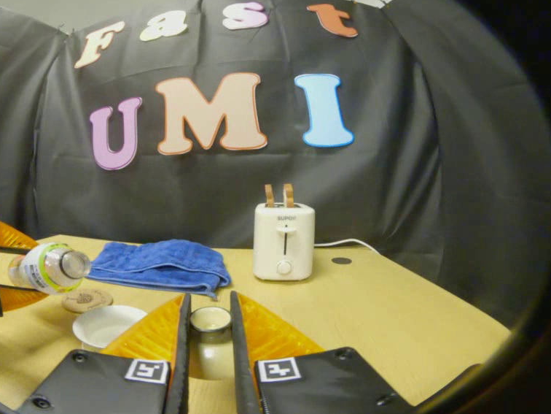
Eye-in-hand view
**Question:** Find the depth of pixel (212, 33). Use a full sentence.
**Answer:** The photo places pixel (212, 33) at a depth of 0.700 m.

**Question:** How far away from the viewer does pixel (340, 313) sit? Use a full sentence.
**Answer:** The depth at pixel (340, 313) is 0.340 m.

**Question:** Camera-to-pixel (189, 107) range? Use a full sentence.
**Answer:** Pixel (189, 107) has a depth from the camera of 0.713 m.

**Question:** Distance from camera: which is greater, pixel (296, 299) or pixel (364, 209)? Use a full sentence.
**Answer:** Depth comparison of pixel (296, 299) and pixel (364, 209): the farther is pixel (364, 209).

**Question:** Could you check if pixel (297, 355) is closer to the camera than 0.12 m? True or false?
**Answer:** True

